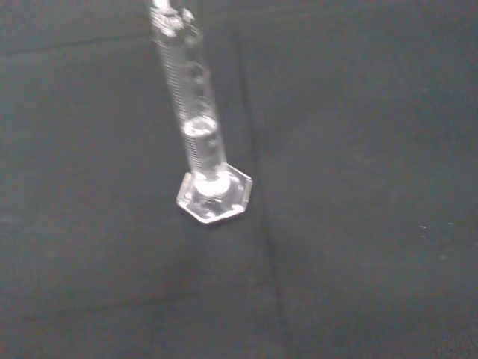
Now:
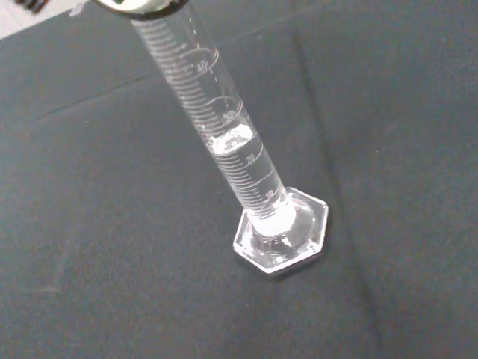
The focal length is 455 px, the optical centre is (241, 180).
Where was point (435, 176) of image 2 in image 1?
[325, 170]
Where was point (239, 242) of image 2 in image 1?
[182, 198]
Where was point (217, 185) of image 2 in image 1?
[164, 149]
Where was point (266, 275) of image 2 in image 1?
[201, 224]
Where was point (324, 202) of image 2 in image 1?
[250, 177]
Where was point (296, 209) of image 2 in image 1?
[230, 179]
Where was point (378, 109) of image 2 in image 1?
[294, 112]
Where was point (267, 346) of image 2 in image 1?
[198, 272]
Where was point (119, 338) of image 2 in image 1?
[78, 258]
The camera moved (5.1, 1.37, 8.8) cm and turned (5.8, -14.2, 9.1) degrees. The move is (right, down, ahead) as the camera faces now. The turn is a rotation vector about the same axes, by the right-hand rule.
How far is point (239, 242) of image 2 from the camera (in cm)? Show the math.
Match in image 1: (182, 198)
Lens distortion: small
Corrected for the turn = (182, 198) rotated by (-5.8, 14.2, -9.1) degrees = (302, 245)
Disparity in x = 302 − 239 = 63 px
Pixels from centre = 302 − 241 = 61 px
Depth = (focal length × move right − pixels from centre × move ahead) / disparity = (455 × 5.1 − 61 × 8.8) / 63 = (2320.5 − 536.8) / 63 = 1783.7 / 63 = 28.3 cm
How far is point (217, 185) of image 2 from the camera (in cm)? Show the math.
Match in image 1: (164, 149)
Lens distortion: small
Corrected for the turn = (164, 149) rotated by (-5.8, 14.2, -9.1) degrees = (277, 199)
Disparity in x = 277 − 217 = 60 px
Pixels from centre = 277 − 241 = 36 px
Depth = (focal length × move right − pixels from centre × move ahead) / disparity = (455 × 5.1 − 36 × 8.8) / 60 = (2320.5 − 316.8) / 60 = 2003.7 / 60 = 33.4 cm
